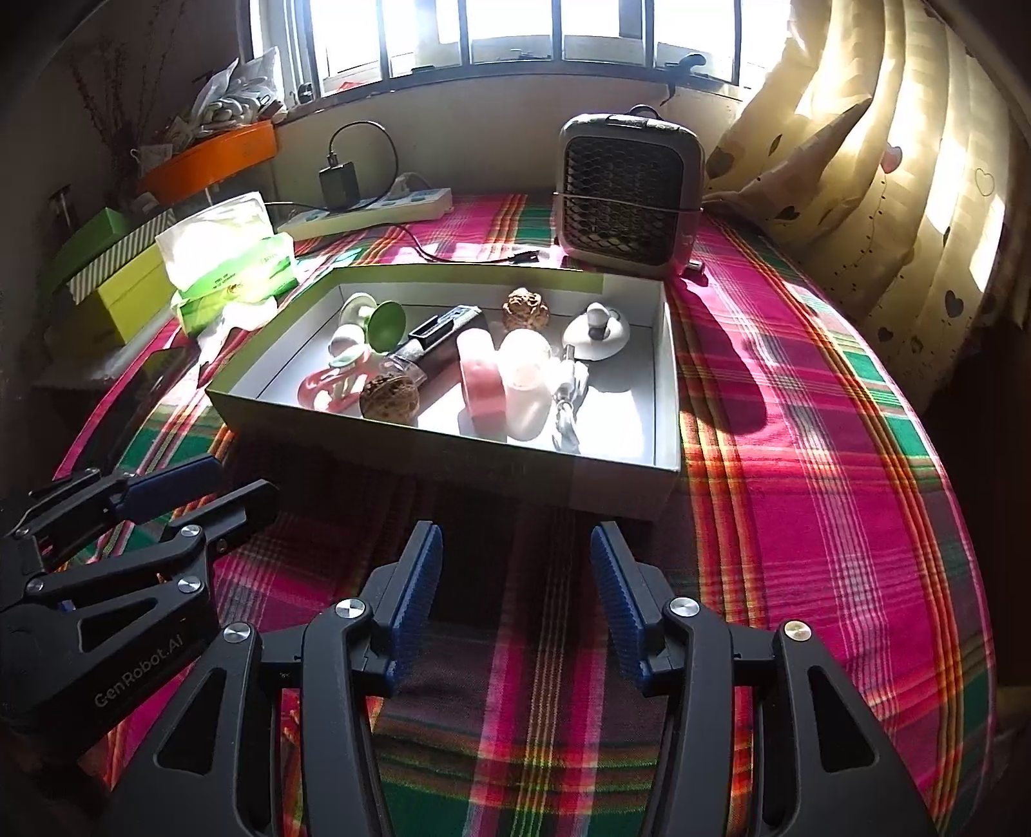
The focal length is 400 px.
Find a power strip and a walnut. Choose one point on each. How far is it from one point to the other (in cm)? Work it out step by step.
Power strip: pixel (427, 205), depth ≈ 42.0 cm
Walnut: pixel (524, 309), depth ≈ 22.2 cm
Difference in the image plane ≈ 23.4 cm
Depth difference = 42.0 − 22.2 = 19.8 cm
Distance = √(difference in the image plane² + depth difference²) = √(23.4² + 19.8²) = 30.7 cm
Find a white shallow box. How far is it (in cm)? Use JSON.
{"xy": [624, 469], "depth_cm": 13.3}
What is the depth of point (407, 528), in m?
0.158
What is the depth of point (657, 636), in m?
0.070
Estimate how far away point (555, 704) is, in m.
0.109
